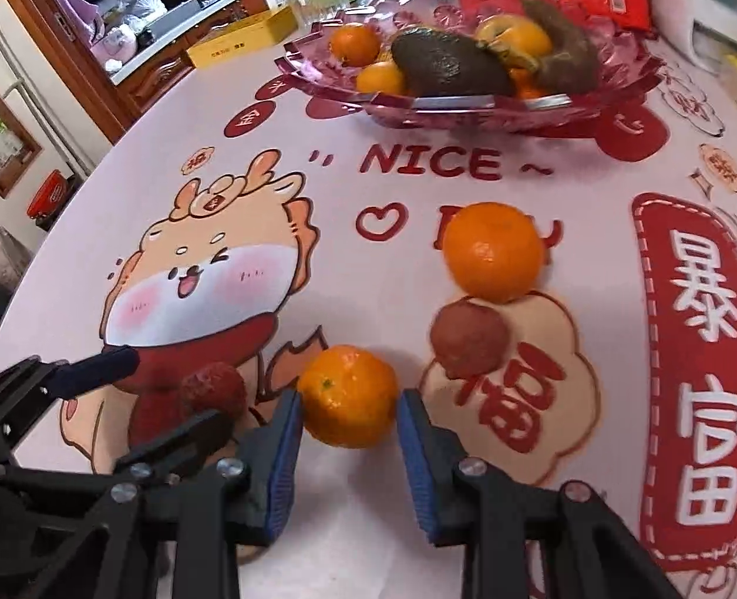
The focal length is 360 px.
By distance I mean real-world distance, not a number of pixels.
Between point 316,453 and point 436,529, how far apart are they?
3.44 inches

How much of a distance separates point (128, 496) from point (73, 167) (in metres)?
1.578

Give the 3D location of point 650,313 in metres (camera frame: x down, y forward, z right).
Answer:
(0.006, 0.136, 0.139)

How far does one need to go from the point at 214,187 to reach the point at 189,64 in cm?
147.8

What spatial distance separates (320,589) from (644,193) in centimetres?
27.5

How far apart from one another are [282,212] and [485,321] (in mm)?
153

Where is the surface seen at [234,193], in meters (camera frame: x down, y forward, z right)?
(-0.081, 0.250, -0.101)

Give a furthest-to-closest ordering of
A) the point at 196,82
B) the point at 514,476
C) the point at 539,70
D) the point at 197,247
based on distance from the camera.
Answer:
the point at 196,82 > the point at 197,247 > the point at 539,70 > the point at 514,476

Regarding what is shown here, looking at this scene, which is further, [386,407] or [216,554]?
[386,407]

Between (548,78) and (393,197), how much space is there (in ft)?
0.408

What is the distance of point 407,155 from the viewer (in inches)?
8.90

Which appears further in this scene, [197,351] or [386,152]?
[386,152]

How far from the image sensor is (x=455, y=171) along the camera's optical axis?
209 mm

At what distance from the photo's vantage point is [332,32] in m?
0.248

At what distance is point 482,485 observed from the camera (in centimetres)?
7.2

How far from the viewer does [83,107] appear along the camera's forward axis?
818 mm

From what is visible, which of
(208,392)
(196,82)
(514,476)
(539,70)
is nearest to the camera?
(514,476)

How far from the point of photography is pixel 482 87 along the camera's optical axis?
16.6 centimetres

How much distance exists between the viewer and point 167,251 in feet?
0.782

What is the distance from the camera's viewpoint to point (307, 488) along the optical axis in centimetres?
13.6

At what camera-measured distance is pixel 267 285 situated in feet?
0.644

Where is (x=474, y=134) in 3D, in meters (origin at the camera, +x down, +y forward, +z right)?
(-0.114, 0.224, 0.075)

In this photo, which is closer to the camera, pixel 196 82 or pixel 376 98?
pixel 376 98
